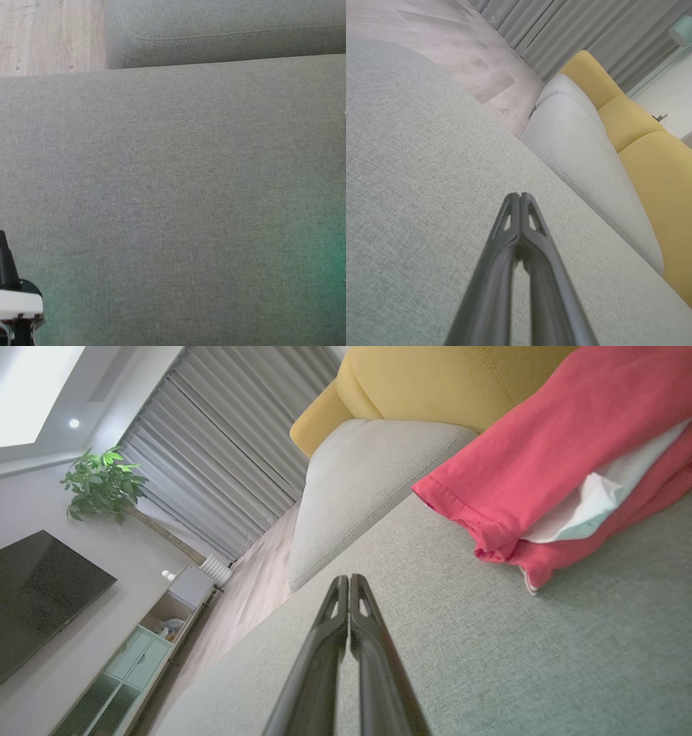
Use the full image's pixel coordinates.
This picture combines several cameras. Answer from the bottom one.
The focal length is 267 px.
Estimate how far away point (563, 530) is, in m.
0.13
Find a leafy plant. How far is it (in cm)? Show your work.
Location: (103, 481)
Endpoints: (75, 519), (122, 463)
Span in the image = √((122 − 75)² + (519 − 463)²) = 73 px
Actual span ≈ 72.5 cm
Depth = focal length × actual span ÷ span in the image = 267 × 72.5 ÷ 73 = 265.2 cm
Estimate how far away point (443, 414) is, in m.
0.65
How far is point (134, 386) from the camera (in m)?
2.87
